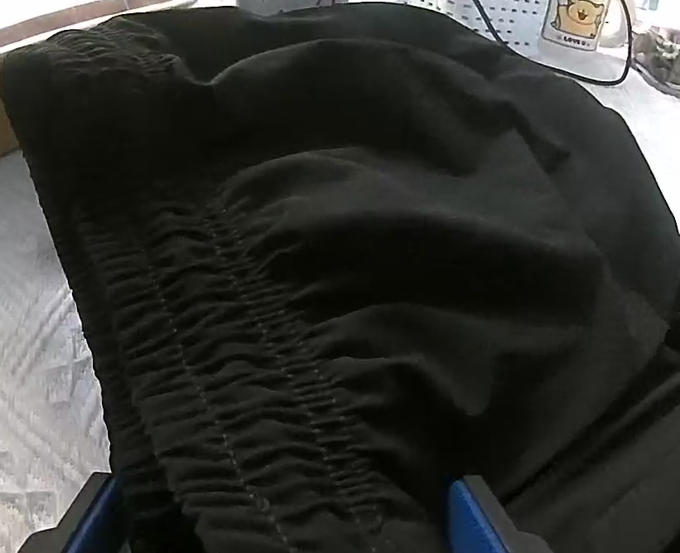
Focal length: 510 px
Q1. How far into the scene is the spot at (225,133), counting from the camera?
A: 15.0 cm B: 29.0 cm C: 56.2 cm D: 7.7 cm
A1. A: 15.0 cm

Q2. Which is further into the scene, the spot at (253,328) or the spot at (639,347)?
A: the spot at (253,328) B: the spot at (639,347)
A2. B: the spot at (639,347)

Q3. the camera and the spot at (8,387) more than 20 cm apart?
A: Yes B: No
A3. B: No

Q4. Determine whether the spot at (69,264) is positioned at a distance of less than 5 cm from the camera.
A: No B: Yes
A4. A: No

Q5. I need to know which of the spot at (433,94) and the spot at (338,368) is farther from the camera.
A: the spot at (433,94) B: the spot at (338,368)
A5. A: the spot at (433,94)

